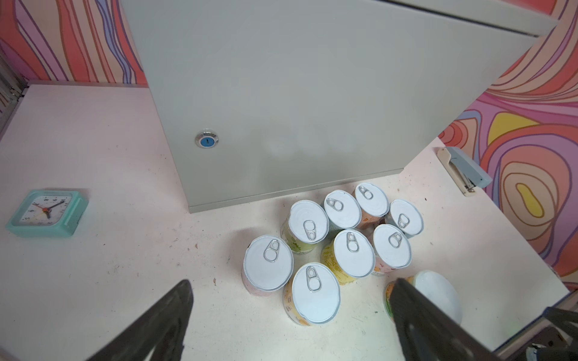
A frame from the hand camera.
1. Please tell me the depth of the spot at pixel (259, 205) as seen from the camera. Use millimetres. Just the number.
410
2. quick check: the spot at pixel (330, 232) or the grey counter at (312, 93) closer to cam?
grey counter at (312, 93)
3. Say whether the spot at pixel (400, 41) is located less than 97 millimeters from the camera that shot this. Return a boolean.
False
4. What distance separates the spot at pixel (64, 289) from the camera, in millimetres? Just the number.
275
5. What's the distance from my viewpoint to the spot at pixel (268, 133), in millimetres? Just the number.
275
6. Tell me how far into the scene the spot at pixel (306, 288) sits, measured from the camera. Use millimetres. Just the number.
291
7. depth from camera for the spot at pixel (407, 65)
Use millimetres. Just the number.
259
